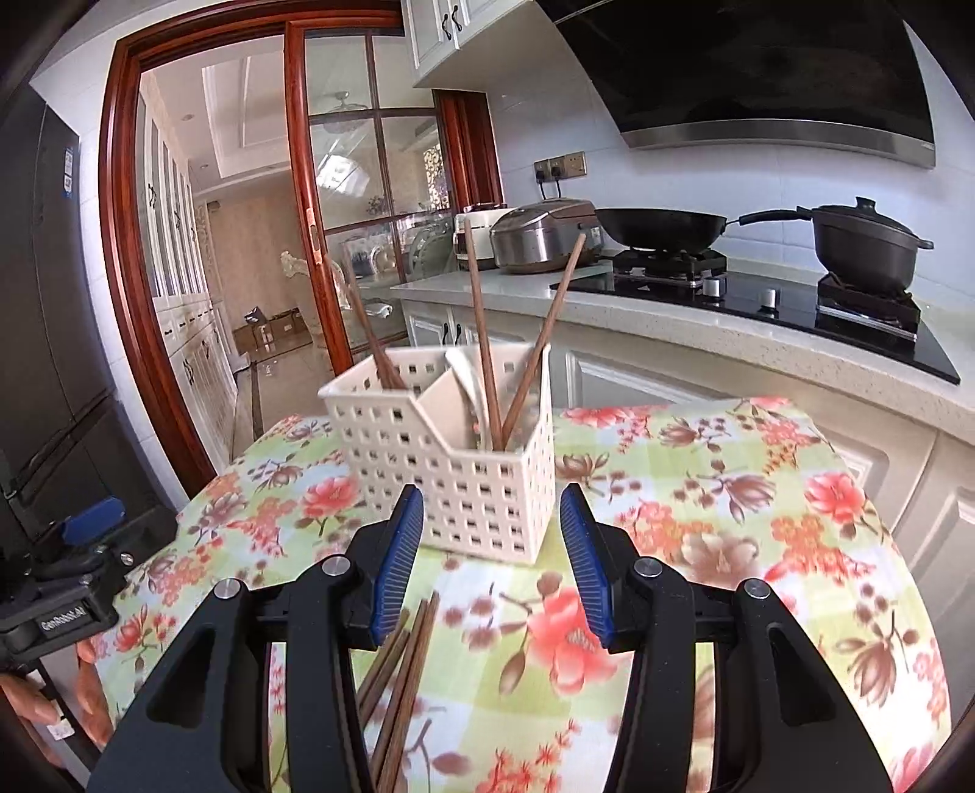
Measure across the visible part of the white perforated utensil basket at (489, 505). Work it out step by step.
True span ~ 16.0 cm
Edges: (436, 347), (436, 547)
Span in pixels = 547 - 347 = 200 px
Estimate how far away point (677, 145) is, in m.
0.803
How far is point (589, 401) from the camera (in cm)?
73.2
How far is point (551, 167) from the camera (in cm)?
121.4
